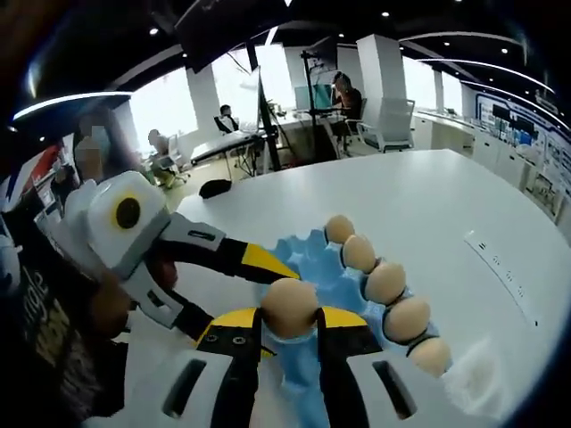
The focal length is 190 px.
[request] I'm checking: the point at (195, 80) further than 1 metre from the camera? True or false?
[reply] True
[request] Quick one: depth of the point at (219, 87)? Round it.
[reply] Approximately 3.3 metres
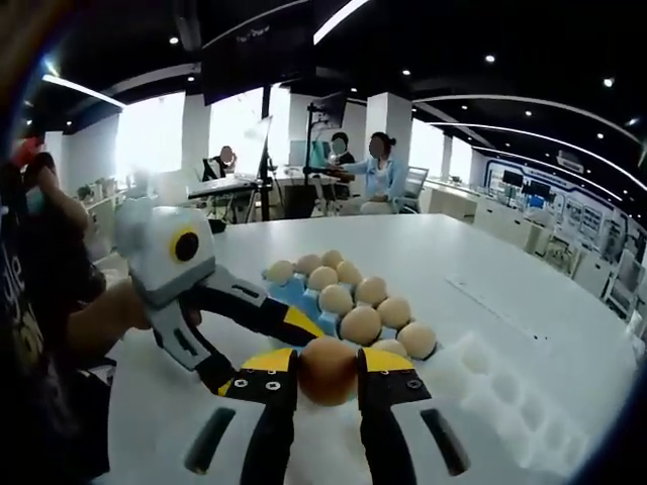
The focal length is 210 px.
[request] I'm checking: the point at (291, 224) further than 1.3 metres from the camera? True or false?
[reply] False
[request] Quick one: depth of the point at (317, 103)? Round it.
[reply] Approximately 1.7 metres
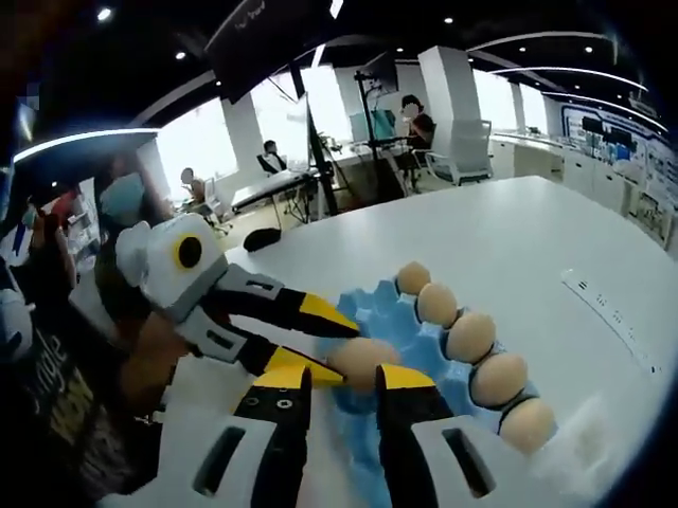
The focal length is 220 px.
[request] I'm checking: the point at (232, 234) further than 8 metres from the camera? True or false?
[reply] False
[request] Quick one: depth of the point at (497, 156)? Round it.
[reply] Approximately 2.2 metres
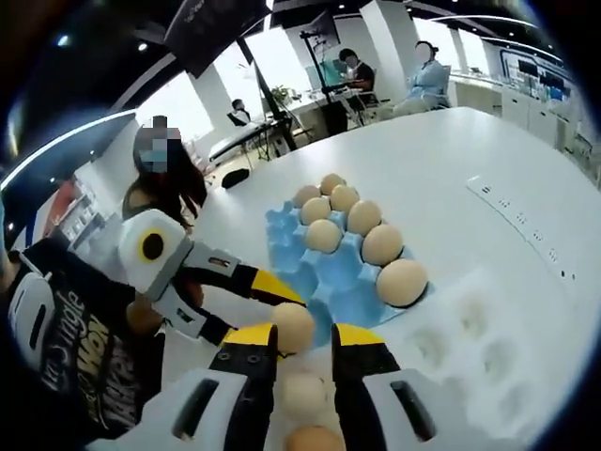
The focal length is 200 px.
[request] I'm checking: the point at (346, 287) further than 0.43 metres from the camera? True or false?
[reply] False
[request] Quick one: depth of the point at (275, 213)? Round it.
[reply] Approximately 0.3 metres
